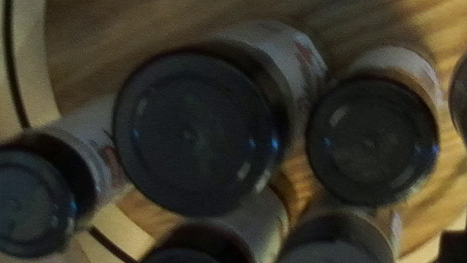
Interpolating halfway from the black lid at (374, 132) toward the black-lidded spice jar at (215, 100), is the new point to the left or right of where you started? left
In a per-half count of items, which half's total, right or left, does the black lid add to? right
